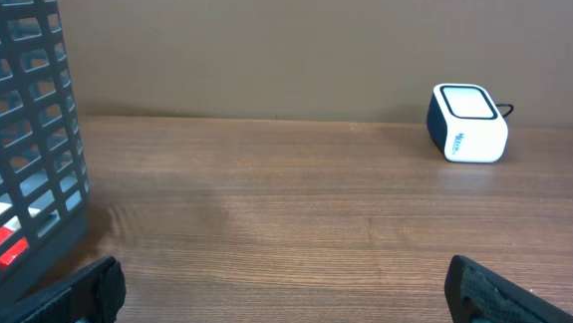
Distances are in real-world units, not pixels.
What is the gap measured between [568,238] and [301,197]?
0.302m

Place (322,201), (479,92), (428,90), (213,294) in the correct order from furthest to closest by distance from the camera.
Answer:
(428,90), (479,92), (322,201), (213,294)

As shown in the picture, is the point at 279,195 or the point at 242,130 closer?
the point at 279,195

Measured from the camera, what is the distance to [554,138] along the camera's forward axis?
1.871ft

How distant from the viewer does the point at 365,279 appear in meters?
0.306

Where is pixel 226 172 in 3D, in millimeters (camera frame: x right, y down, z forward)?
(-85, 16, 462)

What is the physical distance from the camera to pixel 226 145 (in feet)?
1.750

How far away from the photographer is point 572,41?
1.799 ft

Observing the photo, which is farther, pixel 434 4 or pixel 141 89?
pixel 141 89

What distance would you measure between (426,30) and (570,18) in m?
0.233

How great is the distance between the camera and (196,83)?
61.2 cm

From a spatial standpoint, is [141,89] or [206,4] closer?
[206,4]

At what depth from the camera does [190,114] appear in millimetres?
643

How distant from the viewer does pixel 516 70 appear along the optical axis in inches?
22.67

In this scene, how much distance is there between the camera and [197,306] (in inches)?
10.99

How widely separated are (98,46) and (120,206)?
35.6cm

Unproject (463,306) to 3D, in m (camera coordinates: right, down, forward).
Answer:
(0.048, 0.039, 0.087)

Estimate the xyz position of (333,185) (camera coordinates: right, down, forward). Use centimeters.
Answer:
(6.3, 3.3, 43.8)

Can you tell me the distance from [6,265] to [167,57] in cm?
43.3

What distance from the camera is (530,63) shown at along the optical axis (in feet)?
1.867

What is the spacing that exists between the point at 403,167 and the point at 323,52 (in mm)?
249

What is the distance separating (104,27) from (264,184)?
1.377 ft

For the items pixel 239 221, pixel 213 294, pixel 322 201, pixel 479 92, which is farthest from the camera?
pixel 479 92
